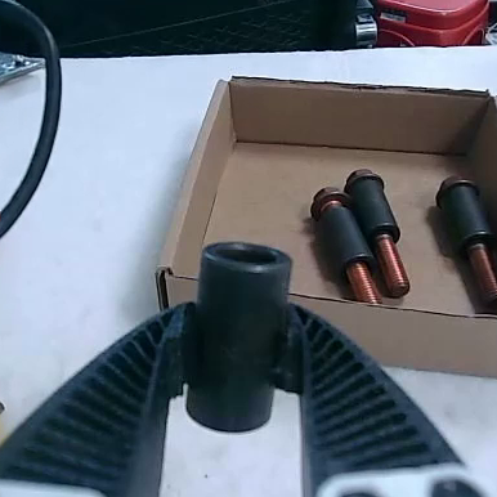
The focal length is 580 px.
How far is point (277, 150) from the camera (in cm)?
34.6
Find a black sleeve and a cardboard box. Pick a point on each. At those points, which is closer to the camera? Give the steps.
Black sleeve: pixel (237, 308), depth ~ 11.8 cm
Cardboard box: pixel (377, 335), depth ~ 22.3 cm
Depths: 11.8 < 22.3
Closer to the camera: black sleeve
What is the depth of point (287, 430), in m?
0.216
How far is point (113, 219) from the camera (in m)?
0.304
